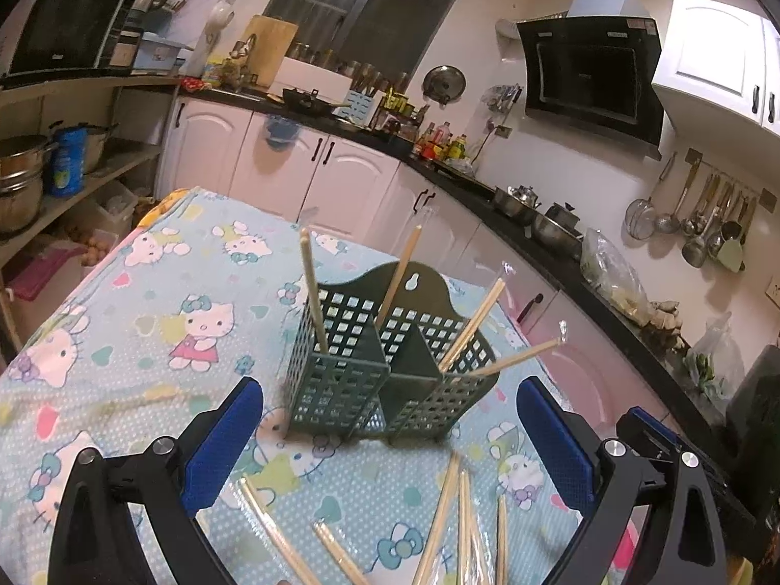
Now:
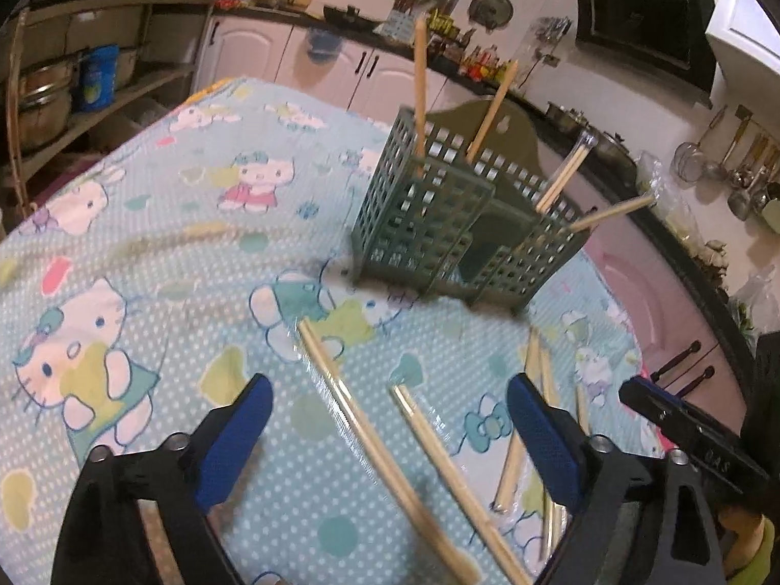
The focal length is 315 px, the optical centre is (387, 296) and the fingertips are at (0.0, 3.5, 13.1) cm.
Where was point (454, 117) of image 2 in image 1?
[363, 283]
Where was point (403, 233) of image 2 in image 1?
[317, 403]
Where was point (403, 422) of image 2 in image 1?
[324, 550]
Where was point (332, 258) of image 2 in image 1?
[265, 414]
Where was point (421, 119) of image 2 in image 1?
[317, 319]
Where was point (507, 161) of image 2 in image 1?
[419, 313]
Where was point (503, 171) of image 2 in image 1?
[416, 322]
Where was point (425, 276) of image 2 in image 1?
[344, 428]
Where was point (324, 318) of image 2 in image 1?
[259, 472]
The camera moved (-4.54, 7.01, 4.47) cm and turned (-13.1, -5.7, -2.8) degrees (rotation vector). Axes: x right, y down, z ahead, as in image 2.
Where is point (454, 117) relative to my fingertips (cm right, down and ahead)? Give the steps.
Match in image 1: (363, 283)
Lens distortion: too large to triangulate
Depth by eye ≈ 21.5 cm
Right of the camera ≈ 5.3 cm
Down from the camera ≈ -14.1 cm
From the fingertips = (right, down, depth) - fingertips = (5.3, -14.1, 21.5) - (0.0, 3.5, 13.1) = (5.3, -17.6, 8.4) cm
Would closing now pinch that exact spot? no
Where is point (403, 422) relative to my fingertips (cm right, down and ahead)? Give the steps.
Match in image 1: (324, 550)
Lens distortion: too large to triangulate
Depth by eye ≈ 17.2 cm
Right of the camera ≈ 0.9 cm
Down from the camera ≈ 7.3 cm
From the fingertips = (right, down, depth) - fingertips = (0.9, 7.3, 17.2) - (0.0, 3.5, 13.1) = (0.9, 3.8, 4.1) cm
Would closing now pinch that exact spot? no
